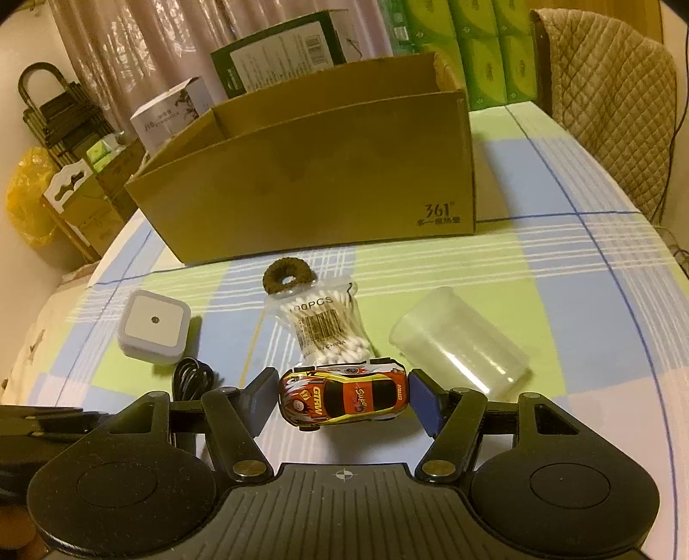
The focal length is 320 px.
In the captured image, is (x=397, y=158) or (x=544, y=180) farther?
(x=544, y=180)

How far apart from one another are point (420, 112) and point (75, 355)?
48.3cm

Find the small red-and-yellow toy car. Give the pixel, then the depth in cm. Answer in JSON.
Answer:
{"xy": [342, 399], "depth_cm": 12.3}

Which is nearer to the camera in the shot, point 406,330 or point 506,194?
point 406,330

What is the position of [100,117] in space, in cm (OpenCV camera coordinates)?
(-150.5, -111.5, 132.9)

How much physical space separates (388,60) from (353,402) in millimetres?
390

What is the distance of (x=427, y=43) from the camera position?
1.166 feet

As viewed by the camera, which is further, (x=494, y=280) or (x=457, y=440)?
(x=494, y=280)

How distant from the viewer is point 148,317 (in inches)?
9.78

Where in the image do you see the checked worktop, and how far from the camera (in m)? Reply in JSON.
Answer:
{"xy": [559, 302], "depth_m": 0.198}

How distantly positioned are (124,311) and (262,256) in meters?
0.153

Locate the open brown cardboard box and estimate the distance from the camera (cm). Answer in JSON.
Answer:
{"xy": [319, 172], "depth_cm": 23.9}

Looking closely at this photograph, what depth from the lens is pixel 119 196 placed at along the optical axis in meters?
0.996

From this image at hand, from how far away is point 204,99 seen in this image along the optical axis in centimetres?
50.5

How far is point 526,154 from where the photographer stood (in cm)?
32.8

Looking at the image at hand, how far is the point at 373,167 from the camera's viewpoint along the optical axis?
0.230 m

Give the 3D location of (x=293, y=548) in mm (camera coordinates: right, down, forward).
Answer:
(-8, 38, 37)

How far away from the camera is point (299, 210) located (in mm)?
274

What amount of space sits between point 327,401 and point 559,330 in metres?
0.167

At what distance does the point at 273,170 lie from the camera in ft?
0.797
